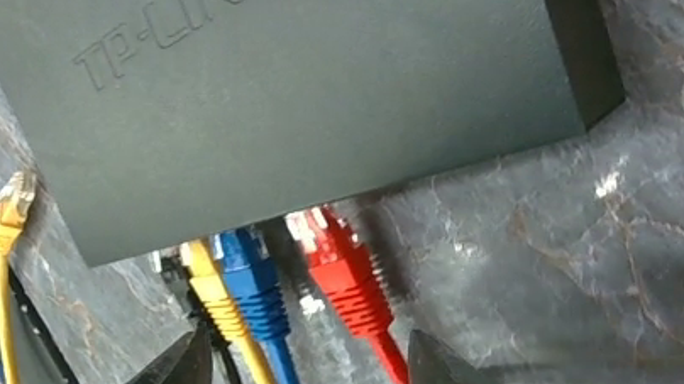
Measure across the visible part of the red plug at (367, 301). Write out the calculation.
True size ≈ 1.2 cm
Opposite edges: (339, 314), (384, 294)
Size in the image = sqrt((384 - 339)^2 + (314 - 294)^2) = 49 px
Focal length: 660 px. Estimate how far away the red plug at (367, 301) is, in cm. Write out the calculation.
Depth = focal length * true size / size in the image = 660 * 1.2 / 49 = 16.2 cm
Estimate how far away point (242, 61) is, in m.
0.14
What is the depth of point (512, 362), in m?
0.16
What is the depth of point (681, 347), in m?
0.13
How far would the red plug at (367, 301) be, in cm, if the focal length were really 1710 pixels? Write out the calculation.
Depth = focal length * true size / size in the image = 1710 * 1.2 / 49 = 41.9 cm
